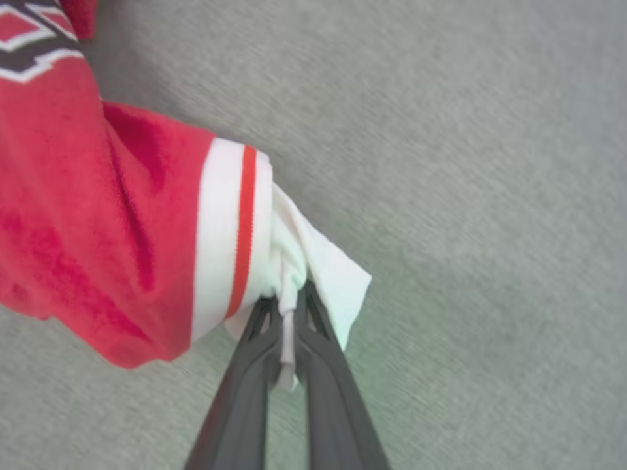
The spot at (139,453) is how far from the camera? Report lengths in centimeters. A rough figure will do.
That's 12 centimeters.
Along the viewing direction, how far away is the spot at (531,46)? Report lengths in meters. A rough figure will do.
Somewhere near 0.18 meters.
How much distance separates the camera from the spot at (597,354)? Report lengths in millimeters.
Close to 157 millimeters.
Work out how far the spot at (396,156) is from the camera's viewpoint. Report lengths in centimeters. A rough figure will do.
15 centimeters, roughly.
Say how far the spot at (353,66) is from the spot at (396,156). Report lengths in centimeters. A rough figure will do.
~5 centimeters
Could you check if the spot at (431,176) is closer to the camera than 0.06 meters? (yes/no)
no
